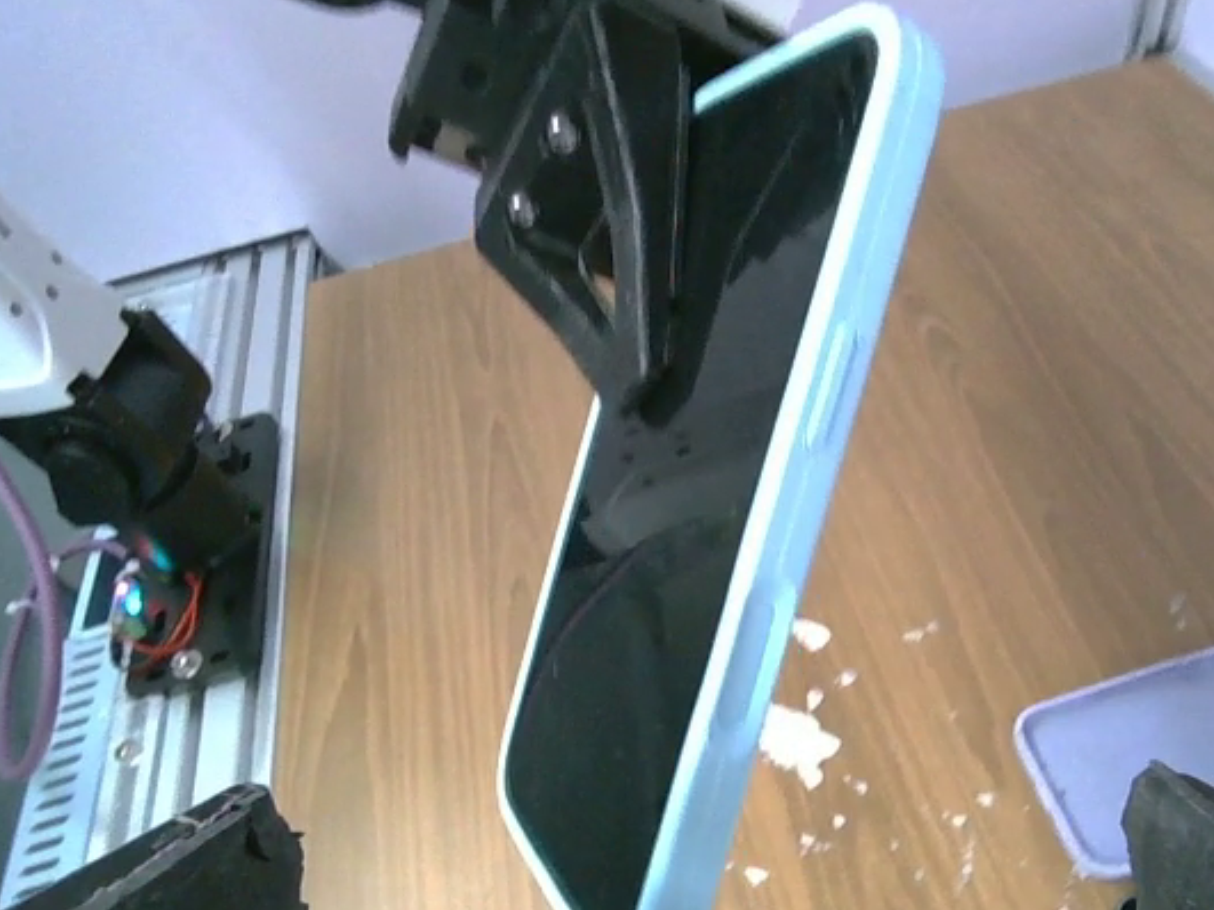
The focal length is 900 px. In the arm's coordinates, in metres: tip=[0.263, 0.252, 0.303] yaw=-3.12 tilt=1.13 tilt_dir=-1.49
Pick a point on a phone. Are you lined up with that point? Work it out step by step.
Phone: at (687, 593)
Where the gripper would land if lowered straight down: below the picture
Gap right in the picture ≈ -0.006 m
Gap up in the picture ≈ 0.044 m
Picture right, in the arm's axes = (cos(yaw), sin(yaw)) = (cos(-3.12), sin(-3.12)) = (-1.000, -0.022)
Picture up, in the arm's axes = (-sin(yaw), cos(yaw)) = (0.022, -1.000)
Move = gap right * picture right + gap up * picture up = -0.006 * (-1.000, -0.022) + 0.044 * (0.022, -1.000) = (0.007, -0.044) m
Goal = tip + move = (0.263, 0.252) + (0.007, -0.044) = (0.270, 0.208) m
Distance to move = sqrt(0.007^2 + (-0.044)^2) = 0.045 m
Lined up (within 0.02 m)? 0.045 >= 0.02, so no
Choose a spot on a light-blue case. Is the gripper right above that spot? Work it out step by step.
Light-blue case: at (856, 362)
Where the gripper would land if lowered straight down: below the picture
Gap right in the picture ≈ 0.021 m
Gap up in the picture ≈ 0.063 m
Picture right, in the arm's axes = (cos(yaw), sin(yaw)) = (cos(-3.12), sin(-3.12)) = (-1.000, -0.022)
Picture up, in the arm's axes = (-sin(yaw), cos(yaw)) = (0.022, -1.000)
Move = gap right * picture right + gap up * picture up = 0.021 * (-1.000, -0.022) + 0.063 * (0.022, -1.000) = (-0.020, -0.063) m
Goal = tip + move = (0.263, 0.252) + (-0.020, -0.063) = (0.243, 0.189) m
Distance to move = sqrt((-0.020)^2 + (-0.063)^2) = 0.066 m
Lined up (within 0.02 m)? 0.066 >= 0.02, so no
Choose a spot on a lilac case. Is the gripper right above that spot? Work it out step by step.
Lilac case: at (1210, 739)
Where the gripper would land if lowered straight down: below the picture
Gap right in the picture ≈ 0.179 m
Gap up in the picture ≈ 0.129 m
Picture right, in the arm's axes = (cos(yaw), sin(yaw)) = (cos(-3.12), sin(-3.12)) = (-1.000, -0.022)
Picture up, in the arm's axes = (-sin(yaw), cos(yaw)) = (0.022, -1.000)
Move = gap right * picture right + gap up * picture up = 0.179 * (-1.000, -0.022) + 0.129 * (0.022, -1.000) = (-0.176, -0.133) m
Goal = tip + move = (0.263, 0.252) + (-0.176, -0.133) = (0.087, 0.119) m
Distance to move = sqrt((-0.176)^2 + (-0.133)^2) = 0.221 m
Lined up (within 0.02 m)? 0.221 >= 0.02, so no
